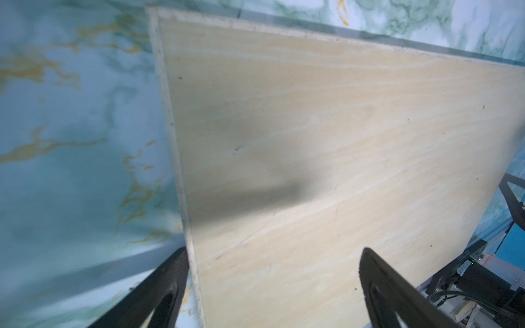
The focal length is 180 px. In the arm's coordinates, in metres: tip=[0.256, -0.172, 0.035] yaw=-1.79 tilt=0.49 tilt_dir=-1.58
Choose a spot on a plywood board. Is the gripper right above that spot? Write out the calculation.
Plywood board: pixel (343, 145)
Spot straight below the gripper: (258, 235)
Gap right in the image ≈ 0.056 m
Gap up in the image ≈ 0.045 m
Image right, in the arm's axes = (cos(yaw), sin(yaw)) = (cos(-1.79), sin(-1.79)) = (-0.217, -0.976)
Image up, in the arm's axes = (-sin(yaw), cos(yaw)) = (0.976, -0.217)
Move = gap right × image right + gap up × image up = 0.056 × (-0.217, -0.976) + 0.045 × (0.976, -0.217) = (0.032, -0.064) m
Target = tip + move = (0.256, -0.172) + (0.032, -0.064) = (0.288, -0.236) m
Distance to move = √(0.032² + (-0.064)²) = 0.072 m
Lined up (within 0.02 m)? 0.072 ≥ 0.02, so no
